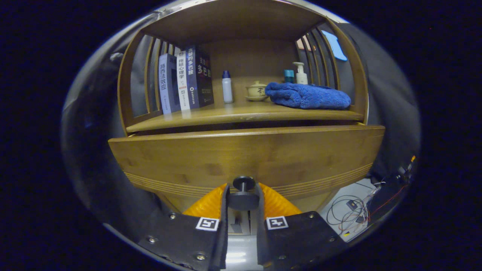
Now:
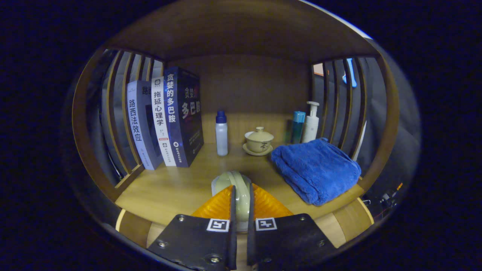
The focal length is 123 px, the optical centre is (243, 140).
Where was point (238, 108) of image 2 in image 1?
[240, 74]
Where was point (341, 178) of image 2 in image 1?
[318, 88]
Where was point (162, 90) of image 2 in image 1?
[185, 58]
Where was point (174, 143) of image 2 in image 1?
[191, 88]
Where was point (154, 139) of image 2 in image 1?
[175, 91]
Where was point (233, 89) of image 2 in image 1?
[235, 61]
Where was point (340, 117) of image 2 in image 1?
[320, 68]
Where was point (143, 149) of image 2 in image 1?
[166, 95]
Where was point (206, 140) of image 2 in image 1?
[216, 99]
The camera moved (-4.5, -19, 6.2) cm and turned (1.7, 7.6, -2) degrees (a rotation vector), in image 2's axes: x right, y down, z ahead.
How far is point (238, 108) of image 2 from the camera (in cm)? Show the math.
In image 1: (240, 74)
Lens distortion: too large to triangulate
Depth ~ 39.1 cm
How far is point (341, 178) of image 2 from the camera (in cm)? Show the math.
In image 1: (318, 88)
Lens distortion: too large to triangulate
Depth ~ 15.7 cm
